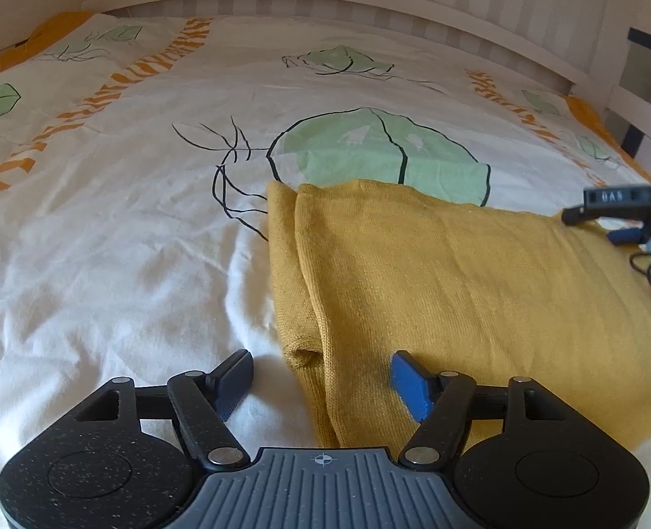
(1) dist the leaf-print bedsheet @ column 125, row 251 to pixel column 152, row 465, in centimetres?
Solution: ~15.3 cm
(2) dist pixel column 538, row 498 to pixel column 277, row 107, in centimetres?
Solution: ~43.2 cm
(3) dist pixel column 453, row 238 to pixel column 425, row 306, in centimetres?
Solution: ~7.4 cm
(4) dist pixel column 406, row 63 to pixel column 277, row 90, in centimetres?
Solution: ~47.8 cm
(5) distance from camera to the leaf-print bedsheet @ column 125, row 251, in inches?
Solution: 6.7 in.
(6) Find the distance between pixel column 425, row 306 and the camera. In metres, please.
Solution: Maybe 0.169 m.
